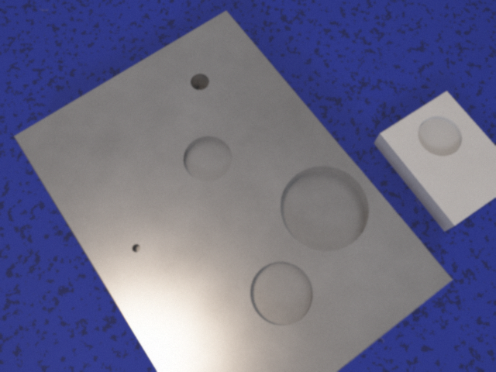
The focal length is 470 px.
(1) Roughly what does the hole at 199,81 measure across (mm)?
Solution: about 10 millimetres
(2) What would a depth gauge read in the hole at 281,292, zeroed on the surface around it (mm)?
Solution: about 7 millimetres
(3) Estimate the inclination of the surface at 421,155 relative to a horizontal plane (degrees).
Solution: about 0 deg
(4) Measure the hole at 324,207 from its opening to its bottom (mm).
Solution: about 9 millimetres
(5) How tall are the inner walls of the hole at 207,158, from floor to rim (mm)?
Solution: about 5 millimetres
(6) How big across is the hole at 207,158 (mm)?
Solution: about 26 millimetres
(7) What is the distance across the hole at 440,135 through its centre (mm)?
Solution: about 25 millimetres
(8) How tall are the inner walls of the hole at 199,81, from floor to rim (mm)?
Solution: about 13 millimetres
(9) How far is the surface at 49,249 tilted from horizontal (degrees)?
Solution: about 0 deg
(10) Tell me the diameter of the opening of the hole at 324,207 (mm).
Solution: about 45 millimetres
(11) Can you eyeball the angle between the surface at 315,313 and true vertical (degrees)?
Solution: about 90 deg
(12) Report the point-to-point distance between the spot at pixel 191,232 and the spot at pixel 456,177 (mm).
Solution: about 147 millimetres
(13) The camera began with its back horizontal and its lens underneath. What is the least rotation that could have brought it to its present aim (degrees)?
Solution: about 18 deg
